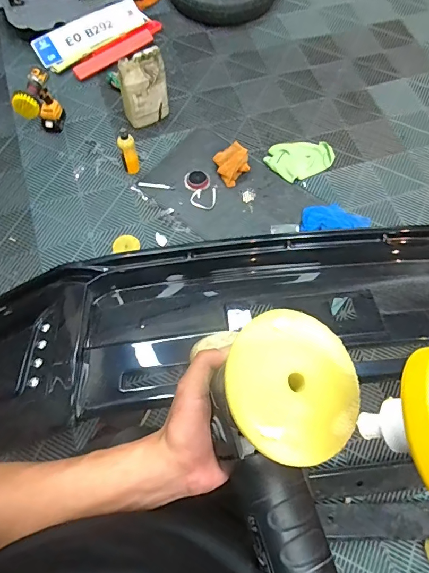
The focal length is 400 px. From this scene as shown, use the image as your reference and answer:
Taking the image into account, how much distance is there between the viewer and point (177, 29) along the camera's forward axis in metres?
2.015

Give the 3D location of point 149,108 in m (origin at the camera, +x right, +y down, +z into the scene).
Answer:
(-0.266, -0.733, 1.630)

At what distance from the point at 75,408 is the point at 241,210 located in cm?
98.9

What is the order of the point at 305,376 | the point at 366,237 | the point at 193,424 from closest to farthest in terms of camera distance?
the point at 305,376 → the point at 193,424 → the point at 366,237

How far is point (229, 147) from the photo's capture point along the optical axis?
1.570 metres

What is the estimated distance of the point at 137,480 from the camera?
0.325 meters

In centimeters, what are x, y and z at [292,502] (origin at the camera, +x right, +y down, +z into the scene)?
(6.4, 17.5, 32.2)

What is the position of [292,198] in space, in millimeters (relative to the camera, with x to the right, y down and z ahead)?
(312, -350, 1575)

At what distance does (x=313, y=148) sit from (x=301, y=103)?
265mm

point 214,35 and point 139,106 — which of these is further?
point 214,35

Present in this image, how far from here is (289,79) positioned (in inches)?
72.38

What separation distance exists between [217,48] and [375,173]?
103.7 centimetres

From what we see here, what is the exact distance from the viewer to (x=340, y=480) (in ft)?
3.770

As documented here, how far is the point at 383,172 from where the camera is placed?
162.3 centimetres

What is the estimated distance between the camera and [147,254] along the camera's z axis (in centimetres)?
97.2

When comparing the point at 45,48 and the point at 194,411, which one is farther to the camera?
the point at 45,48

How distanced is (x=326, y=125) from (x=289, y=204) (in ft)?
1.442

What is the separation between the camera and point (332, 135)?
1.683m

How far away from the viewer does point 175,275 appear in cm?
98.1

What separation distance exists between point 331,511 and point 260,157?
128.6 cm

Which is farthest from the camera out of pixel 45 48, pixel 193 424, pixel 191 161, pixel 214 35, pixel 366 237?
pixel 214 35

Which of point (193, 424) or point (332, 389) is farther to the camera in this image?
point (193, 424)

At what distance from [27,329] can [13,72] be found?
1467 millimetres
